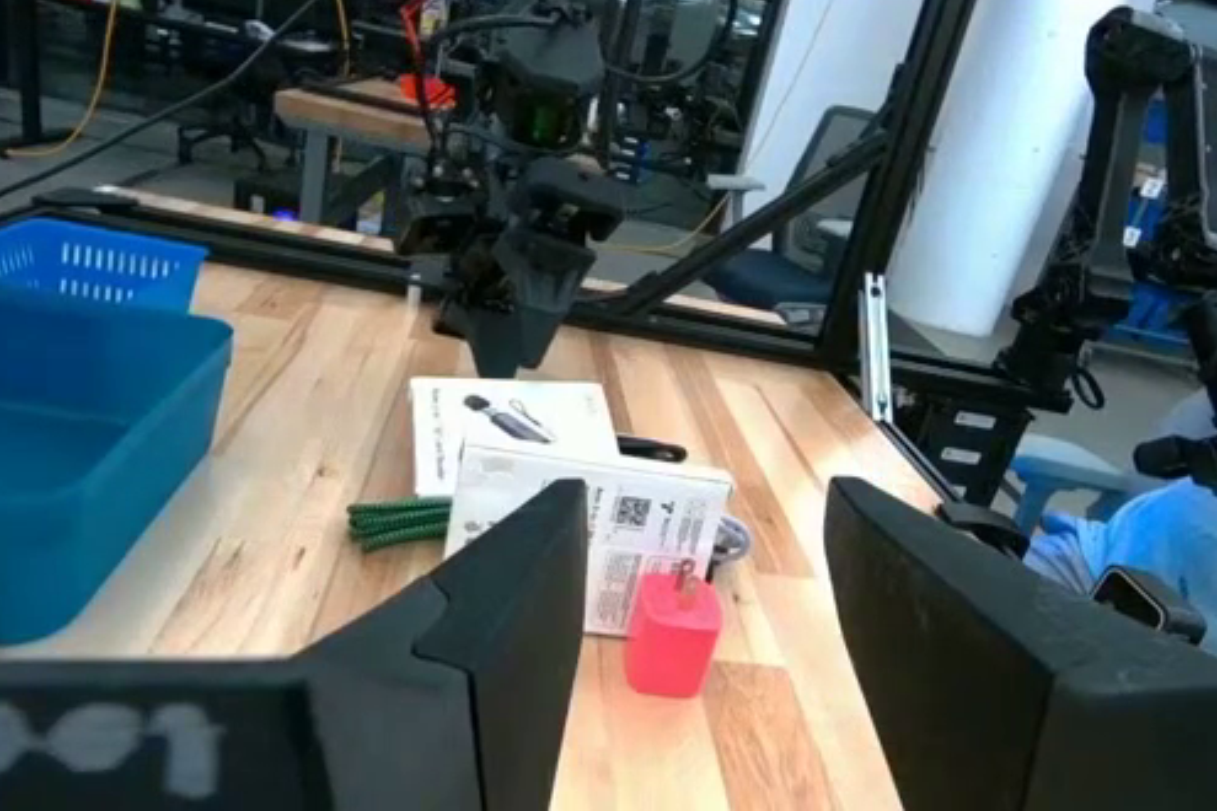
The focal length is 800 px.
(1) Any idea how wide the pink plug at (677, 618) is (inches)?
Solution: Approx. 1.4 inches.
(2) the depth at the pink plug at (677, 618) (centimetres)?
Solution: Approx. 32.4 centimetres.
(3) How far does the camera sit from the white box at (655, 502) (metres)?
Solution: Approx. 0.331 metres.
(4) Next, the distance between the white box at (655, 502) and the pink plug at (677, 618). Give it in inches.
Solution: Approx. 1.9 inches.
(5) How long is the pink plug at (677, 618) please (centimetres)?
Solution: Approx. 5.4 centimetres.
